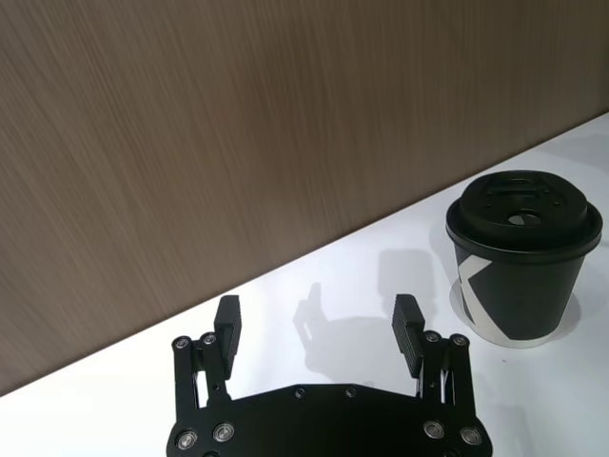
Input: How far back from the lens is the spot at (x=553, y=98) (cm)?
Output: 53.0 cm.
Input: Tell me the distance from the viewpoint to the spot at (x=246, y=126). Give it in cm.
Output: 35.2 cm.
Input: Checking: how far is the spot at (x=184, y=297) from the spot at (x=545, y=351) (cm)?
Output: 32.1 cm.
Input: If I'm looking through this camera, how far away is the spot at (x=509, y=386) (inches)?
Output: 8.9 in.
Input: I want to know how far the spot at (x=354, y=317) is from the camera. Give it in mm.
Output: 310 mm.
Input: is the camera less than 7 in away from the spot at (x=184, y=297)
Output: No.
